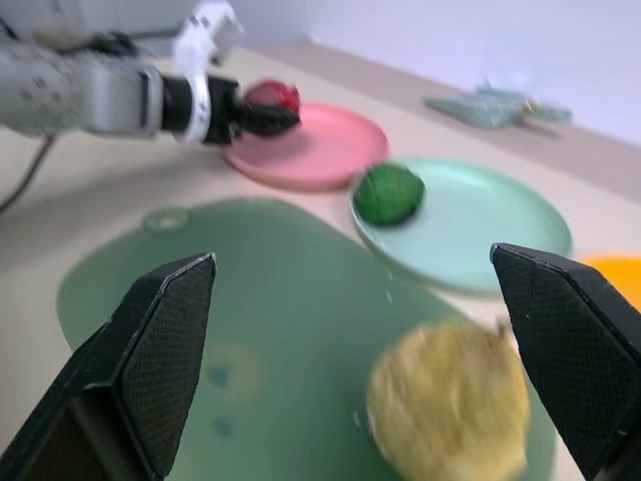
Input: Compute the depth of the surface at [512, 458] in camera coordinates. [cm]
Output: approximately 15.5 cm
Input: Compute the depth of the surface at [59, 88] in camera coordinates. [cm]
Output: approximately 27.0 cm
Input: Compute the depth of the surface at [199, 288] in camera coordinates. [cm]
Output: approximately 8.7 cm
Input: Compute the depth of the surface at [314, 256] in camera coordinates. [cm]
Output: approximately 31.5 cm
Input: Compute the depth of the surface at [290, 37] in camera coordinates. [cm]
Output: approximately 92.0 cm
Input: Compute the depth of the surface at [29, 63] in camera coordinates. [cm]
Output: approximately 25.7 cm
